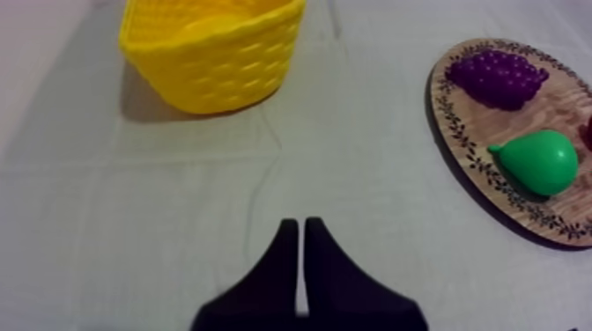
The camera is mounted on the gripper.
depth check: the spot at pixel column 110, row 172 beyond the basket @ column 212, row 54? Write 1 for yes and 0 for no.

1

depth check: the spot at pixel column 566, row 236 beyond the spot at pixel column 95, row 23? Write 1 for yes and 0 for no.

0

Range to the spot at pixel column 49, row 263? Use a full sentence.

Looking through the camera, the spot at pixel column 49, row 263 is about 27.2 centimeters away.

